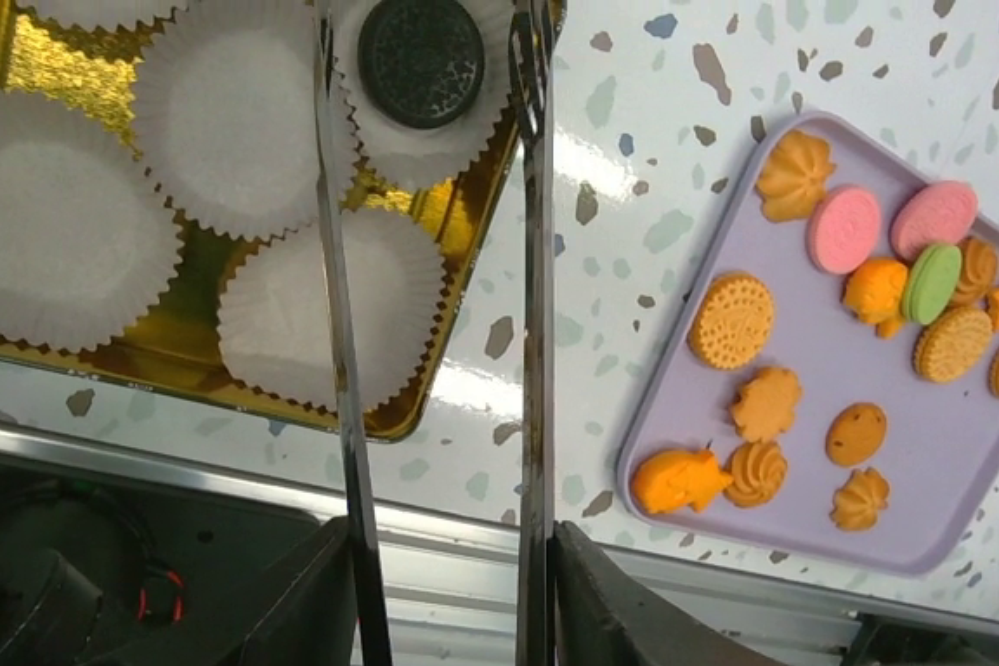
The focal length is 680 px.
Q: Annotating this image, I draw a line starting at the gripper and ending at the orange flower cookie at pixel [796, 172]. Does it head left or right?
A: right
Q: If the orange flower cookie were slid right in the camera's view with the gripper held still, would the two get closer?
A: no
Q: Laying a cloth over one half of the frame, right or left, which half leaves the part of the tray at pixel [951, 432] uncovered?
A: left
